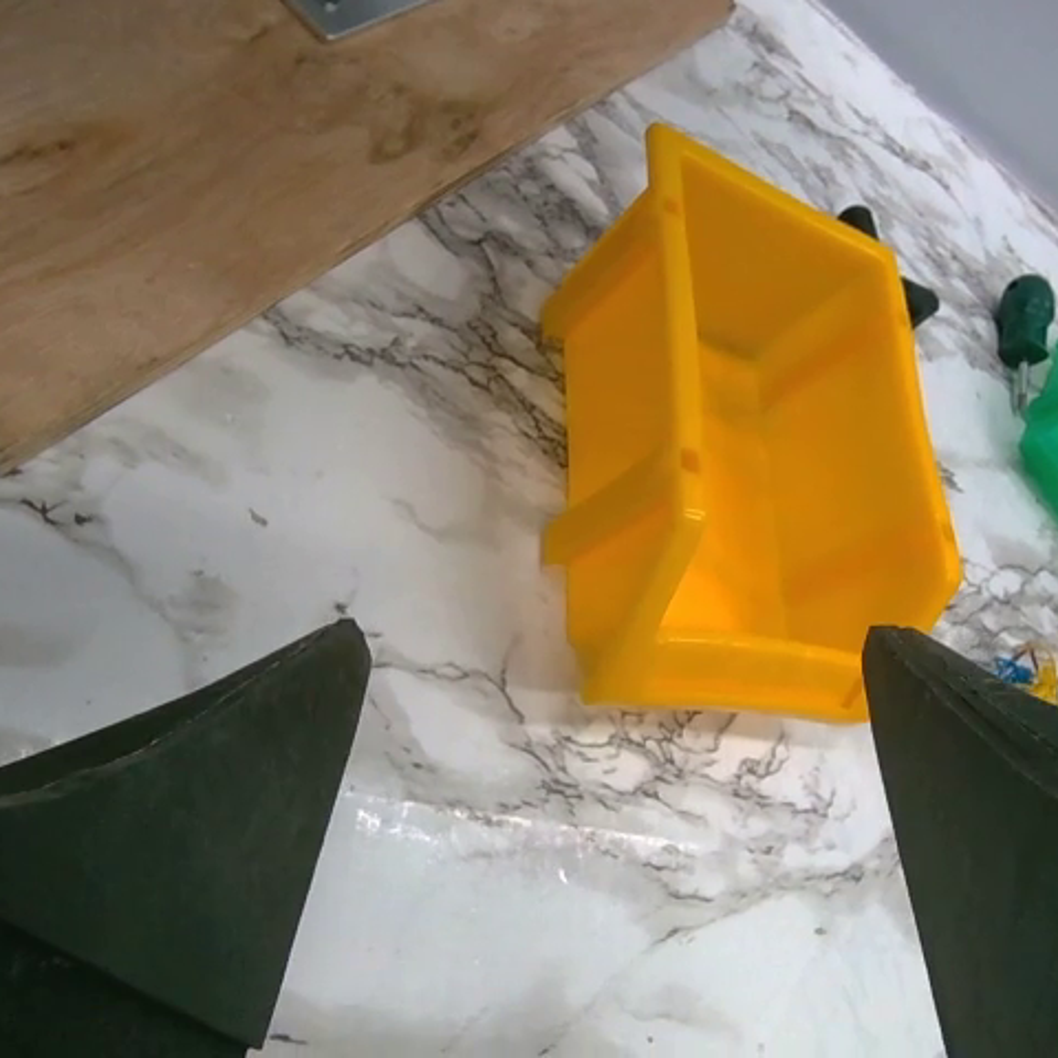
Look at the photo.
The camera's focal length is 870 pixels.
The yellow bin located at [754, 516] — real length? Give it in inches.
Answer: 7.2 in.
Before I do anything, I need to know how wide the yellow bin located at [754, 516] is. Give it in inches.
Answer: 5.0 in.
What depth would a depth sensor at the camera report for the wooden board? Give it in inches.
Answer: 9.5 in.
